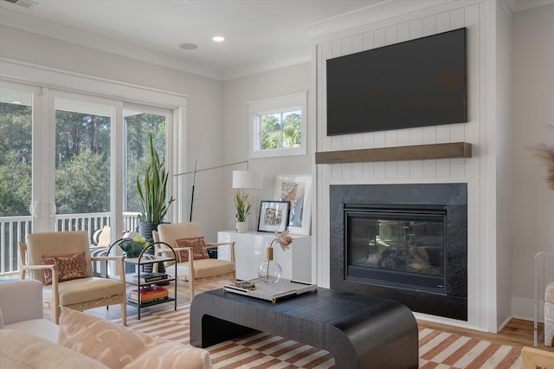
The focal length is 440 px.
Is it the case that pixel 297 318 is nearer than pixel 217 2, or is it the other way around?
pixel 297 318

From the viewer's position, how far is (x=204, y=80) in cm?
614

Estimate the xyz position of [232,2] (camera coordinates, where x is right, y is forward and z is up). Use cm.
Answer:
(-41, 401, 168)

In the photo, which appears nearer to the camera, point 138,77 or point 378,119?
point 378,119

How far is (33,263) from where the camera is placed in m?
3.52

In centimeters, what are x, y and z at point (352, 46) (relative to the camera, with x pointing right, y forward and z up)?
(76, 439, 139)

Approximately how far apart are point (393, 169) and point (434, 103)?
27.1 inches

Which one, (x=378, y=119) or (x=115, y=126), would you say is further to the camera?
(x=115, y=126)

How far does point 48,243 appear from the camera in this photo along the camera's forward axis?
11.9ft

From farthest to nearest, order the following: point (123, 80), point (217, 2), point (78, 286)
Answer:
point (123, 80)
point (217, 2)
point (78, 286)

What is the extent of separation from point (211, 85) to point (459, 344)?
459 centimetres

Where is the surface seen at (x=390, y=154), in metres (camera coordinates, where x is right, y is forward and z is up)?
(1.02, 3.89, 0.27)

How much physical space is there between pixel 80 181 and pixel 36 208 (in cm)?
55

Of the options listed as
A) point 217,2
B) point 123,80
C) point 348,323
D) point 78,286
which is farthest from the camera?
point 123,80

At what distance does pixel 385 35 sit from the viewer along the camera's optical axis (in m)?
4.16

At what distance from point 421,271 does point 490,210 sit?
807 millimetres

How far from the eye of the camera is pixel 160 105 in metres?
5.62

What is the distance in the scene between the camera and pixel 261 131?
6023 millimetres

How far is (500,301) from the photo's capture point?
3633 millimetres

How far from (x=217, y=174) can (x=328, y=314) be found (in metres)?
3.96

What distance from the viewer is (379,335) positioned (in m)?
2.51

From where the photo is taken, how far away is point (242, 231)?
5629 mm

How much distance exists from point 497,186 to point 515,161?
1.90 ft
